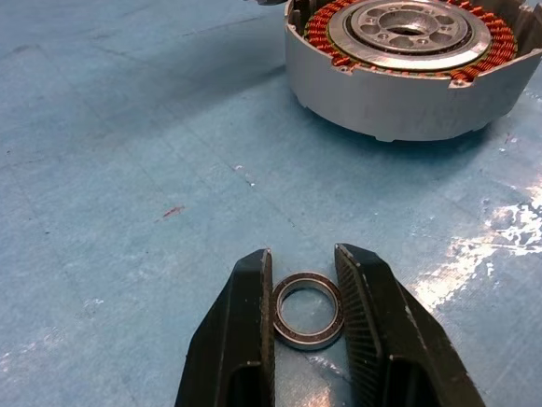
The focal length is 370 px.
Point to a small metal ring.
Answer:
(306, 310)

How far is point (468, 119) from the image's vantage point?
4.99 inches

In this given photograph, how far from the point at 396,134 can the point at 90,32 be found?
0.176 meters

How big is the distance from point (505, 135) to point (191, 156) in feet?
0.420

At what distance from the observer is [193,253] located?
114 millimetres

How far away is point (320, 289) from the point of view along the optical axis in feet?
0.346

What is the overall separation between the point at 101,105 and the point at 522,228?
172mm

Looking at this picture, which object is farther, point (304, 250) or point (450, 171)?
point (450, 171)

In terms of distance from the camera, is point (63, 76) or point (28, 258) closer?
point (28, 258)

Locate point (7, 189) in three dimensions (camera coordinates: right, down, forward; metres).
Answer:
(-0.096, -0.005, 0.130)

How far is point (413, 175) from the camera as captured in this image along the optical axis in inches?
5.34

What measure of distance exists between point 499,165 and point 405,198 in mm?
44

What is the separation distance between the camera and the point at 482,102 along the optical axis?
12.3 centimetres

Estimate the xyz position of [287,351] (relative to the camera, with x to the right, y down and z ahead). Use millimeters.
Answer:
(4, 39, 95)

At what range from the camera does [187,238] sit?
11.7 centimetres

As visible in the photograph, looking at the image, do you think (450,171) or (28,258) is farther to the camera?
(450,171)

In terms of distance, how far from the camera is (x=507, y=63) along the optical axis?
0.382ft

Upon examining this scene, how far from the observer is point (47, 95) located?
0.541 ft
